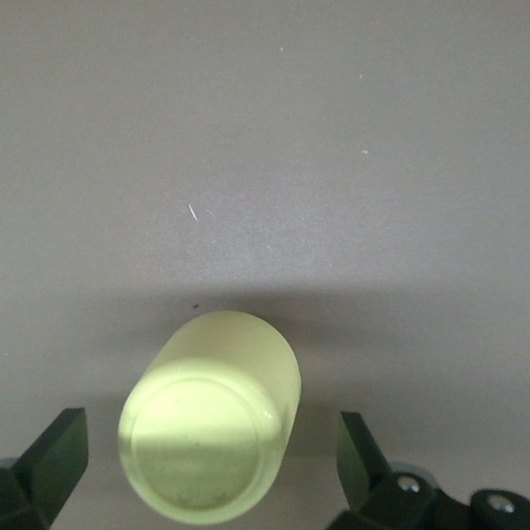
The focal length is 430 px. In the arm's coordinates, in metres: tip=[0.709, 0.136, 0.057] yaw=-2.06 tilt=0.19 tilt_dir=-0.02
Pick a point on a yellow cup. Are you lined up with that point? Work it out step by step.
Yellow cup: pixel (209, 426)
Where the gripper would land: (216, 422)
Gap right in the image ≈ 0.001 m
Gap up in the image ≈ 0.006 m
Image right, in the arm's axes = (cos(yaw), sin(yaw)) = (cos(-2.06), sin(-2.06)) = (-0.470, -0.883)
Image up, in the arm's axes = (-sin(yaw), cos(yaw)) = (0.883, -0.470)
Move = gap right * image right + gap up * image up = 0.001 * (-0.470, -0.883) + 0.006 * (0.883, -0.470) = (0.005, -0.004) m
Goal = tip + move = (0.709, 0.136) + (0.005, -0.004) = (0.714, 0.132) m
Distance to move = sqrt(0.005^2 + (-0.004)^2) = 0.006 m
Lined up (within 0.02 m)? 0.006 < 0.02, so yes
